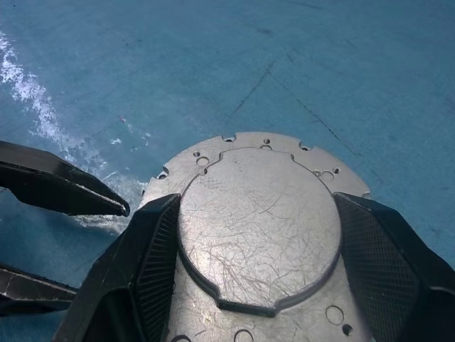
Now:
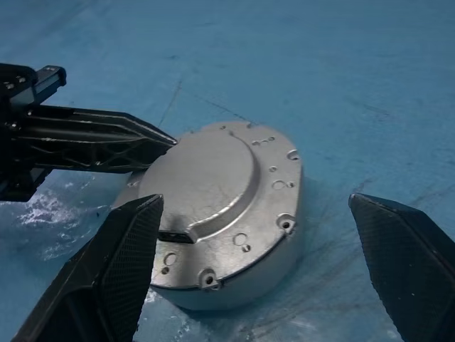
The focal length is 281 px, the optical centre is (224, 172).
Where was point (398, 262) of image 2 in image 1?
on the gripper
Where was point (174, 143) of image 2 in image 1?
moved
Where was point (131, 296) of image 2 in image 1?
on the gripper
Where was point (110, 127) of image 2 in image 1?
moved
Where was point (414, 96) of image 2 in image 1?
out of view
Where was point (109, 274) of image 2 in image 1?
on the gripper
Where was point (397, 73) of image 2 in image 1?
out of view
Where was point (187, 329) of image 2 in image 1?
out of view
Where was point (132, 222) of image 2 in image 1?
on the gripper
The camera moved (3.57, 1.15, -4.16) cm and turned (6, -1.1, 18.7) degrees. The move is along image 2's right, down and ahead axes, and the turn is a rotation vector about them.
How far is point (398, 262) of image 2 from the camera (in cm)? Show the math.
Same point in image 1: it moves with the camera, so can't triangulate
Estimated depth ≈ 7.3 cm
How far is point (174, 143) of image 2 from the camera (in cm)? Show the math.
Same point in image 1: it moved, so can't triangulate
Estimated depth ≈ 14.5 cm
